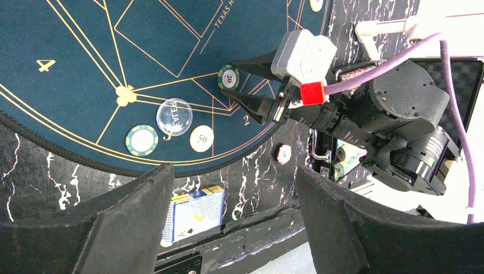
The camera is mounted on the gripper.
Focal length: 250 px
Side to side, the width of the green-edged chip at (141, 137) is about 38 mm.
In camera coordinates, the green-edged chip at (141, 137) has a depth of 304 mm.
